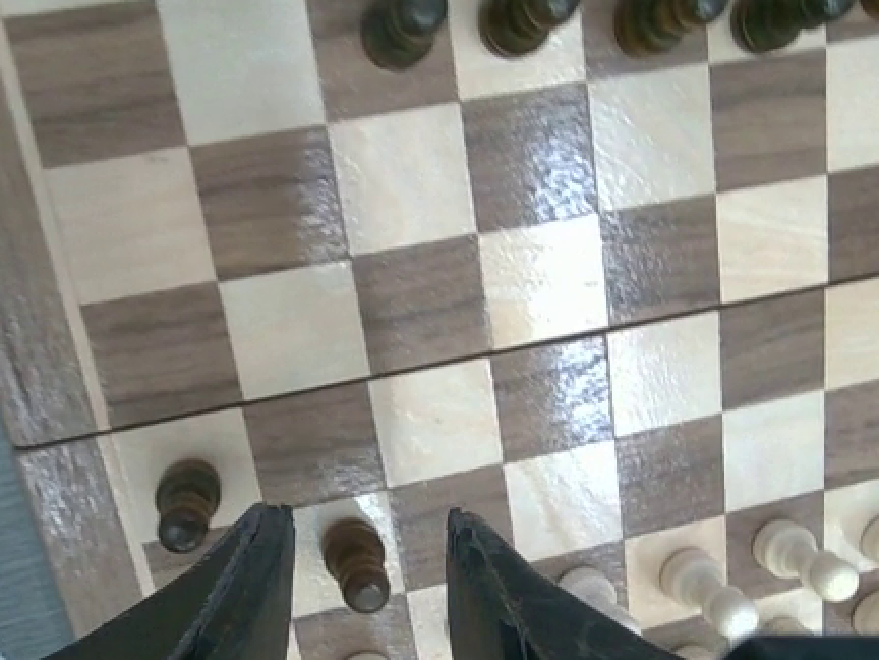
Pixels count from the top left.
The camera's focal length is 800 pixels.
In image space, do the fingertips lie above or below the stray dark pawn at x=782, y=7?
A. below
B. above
A. below
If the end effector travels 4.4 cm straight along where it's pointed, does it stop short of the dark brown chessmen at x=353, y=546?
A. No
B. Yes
A. No
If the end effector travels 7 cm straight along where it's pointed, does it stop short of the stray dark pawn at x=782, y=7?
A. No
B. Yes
B. Yes
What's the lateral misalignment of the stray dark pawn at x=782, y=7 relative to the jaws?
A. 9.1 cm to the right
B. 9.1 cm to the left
A. 9.1 cm to the right
